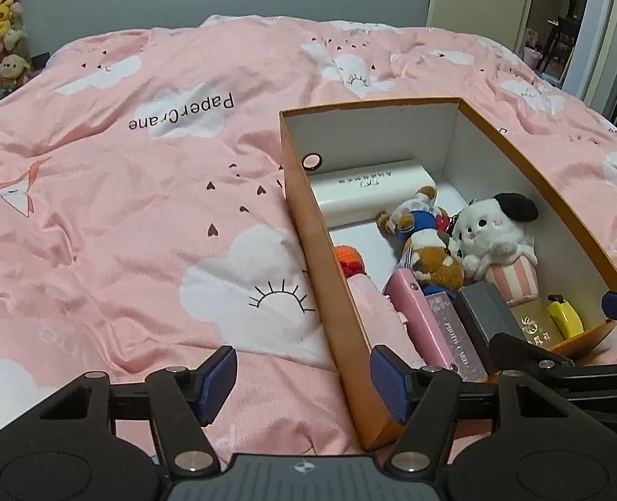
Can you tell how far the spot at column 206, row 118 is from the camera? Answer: About 0.540 m from the camera.
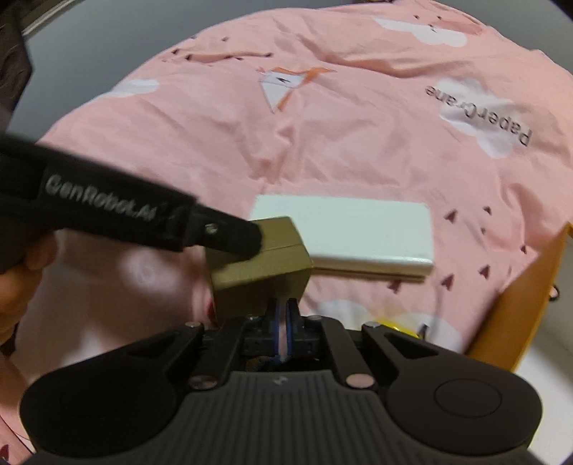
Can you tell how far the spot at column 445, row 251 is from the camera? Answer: About 0.194 m from the camera.
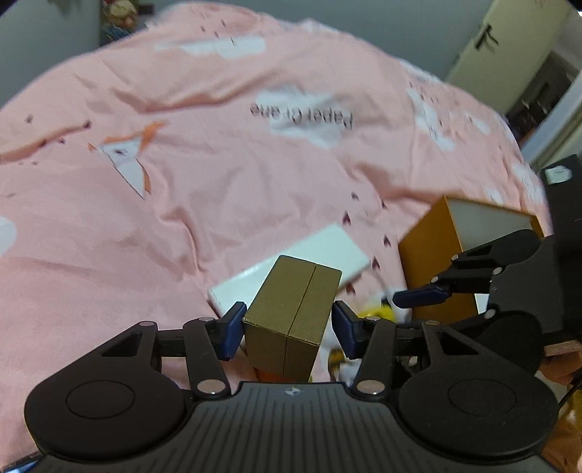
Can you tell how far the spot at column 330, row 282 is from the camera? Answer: About 0.156 m from the camera.
